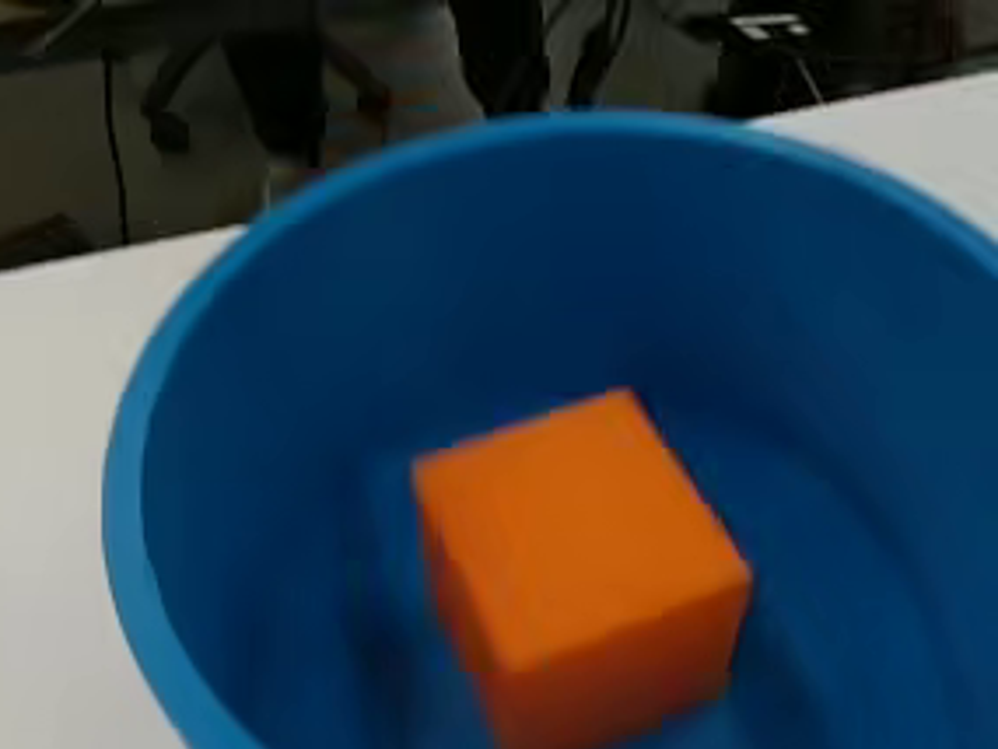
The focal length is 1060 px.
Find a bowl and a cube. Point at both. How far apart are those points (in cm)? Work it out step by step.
Bowl: pixel (166, 435), depth ≈ 19.1 cm
Cube: pixel (579, 561), depth ≈ 20.4 cm
Difference across the image ≈ 8.0 cm
Depth difference = 20.4 − 19.1 = 1.3 cm
Total distance = √(difference across the image² + depth difference²) = √(8.0² + 1.3²) = 8.1 cm
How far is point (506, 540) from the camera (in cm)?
20.8
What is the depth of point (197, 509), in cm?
20.8
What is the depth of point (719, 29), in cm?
87.7
